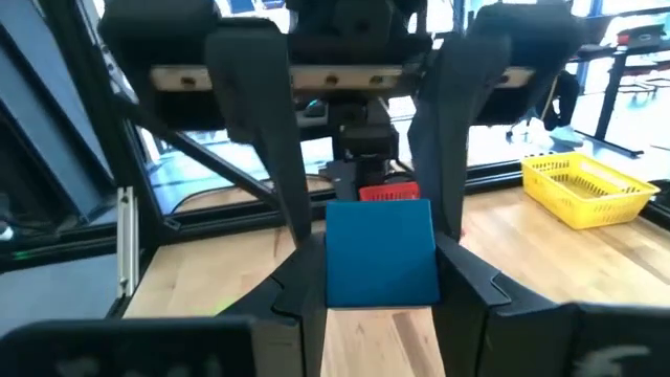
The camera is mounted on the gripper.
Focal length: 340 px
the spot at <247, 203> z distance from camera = 59.3 centimetres
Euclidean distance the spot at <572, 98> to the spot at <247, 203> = 314.0 centimetres
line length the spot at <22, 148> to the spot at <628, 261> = 280.0 centimetres
